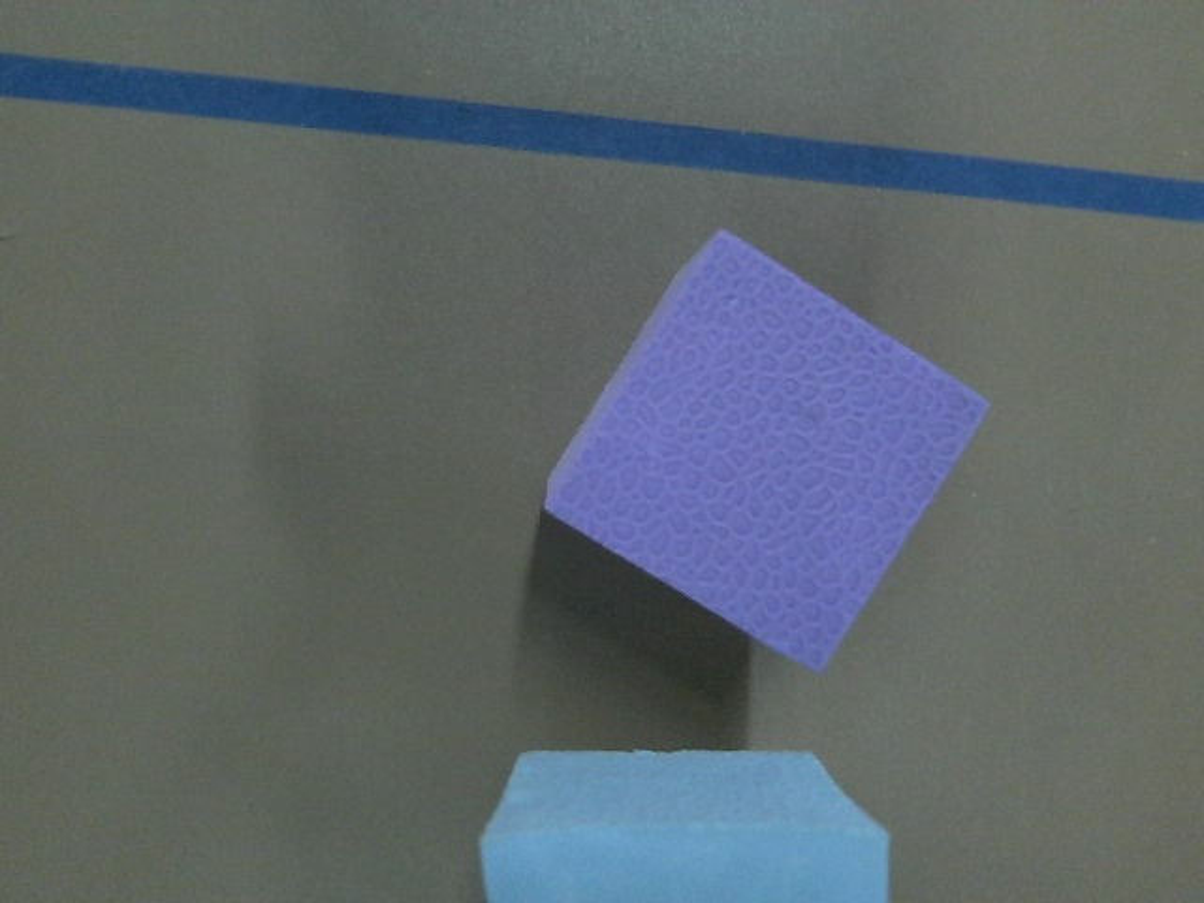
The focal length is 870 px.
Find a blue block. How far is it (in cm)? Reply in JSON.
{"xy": [681, 847], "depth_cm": 12.3}
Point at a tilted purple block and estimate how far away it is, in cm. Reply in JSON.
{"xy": [774, 444], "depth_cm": 15.9}
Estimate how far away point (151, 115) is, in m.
0.21
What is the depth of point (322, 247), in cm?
21.1
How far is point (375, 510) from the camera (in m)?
0.22
